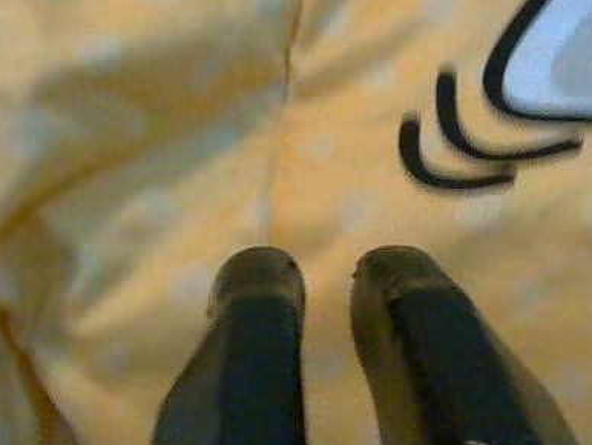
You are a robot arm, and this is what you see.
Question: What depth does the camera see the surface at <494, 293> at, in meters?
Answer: 0.147

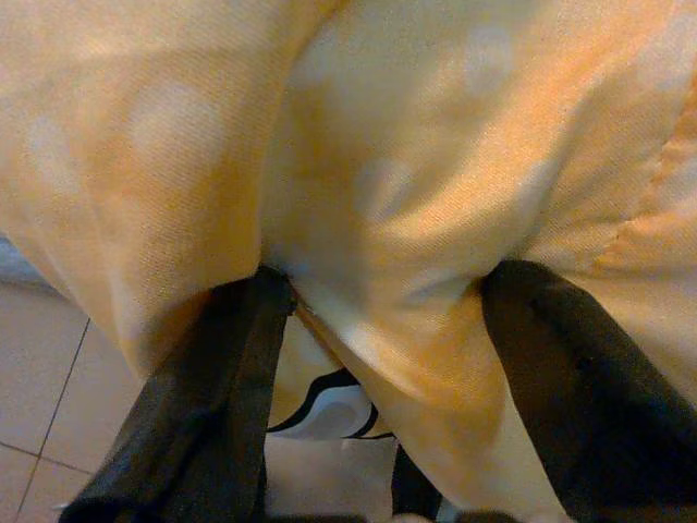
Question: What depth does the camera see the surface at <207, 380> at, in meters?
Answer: 0.062

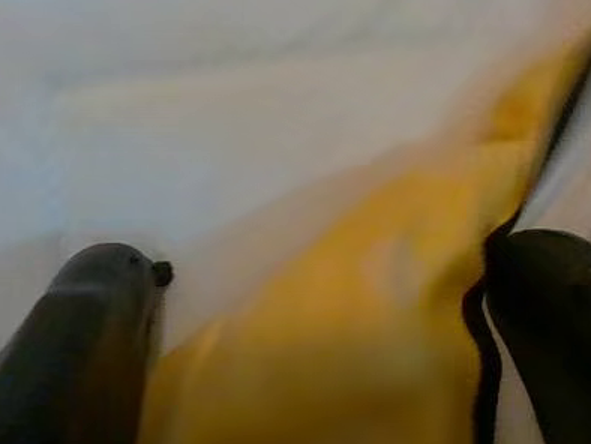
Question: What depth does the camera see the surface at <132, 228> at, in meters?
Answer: 0.103

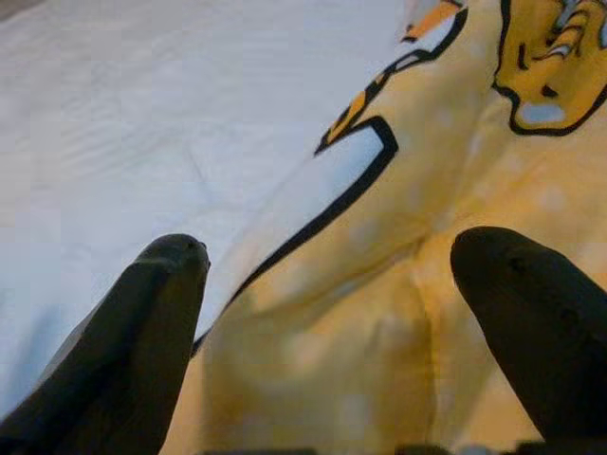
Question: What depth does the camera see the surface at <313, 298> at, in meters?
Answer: 0.119

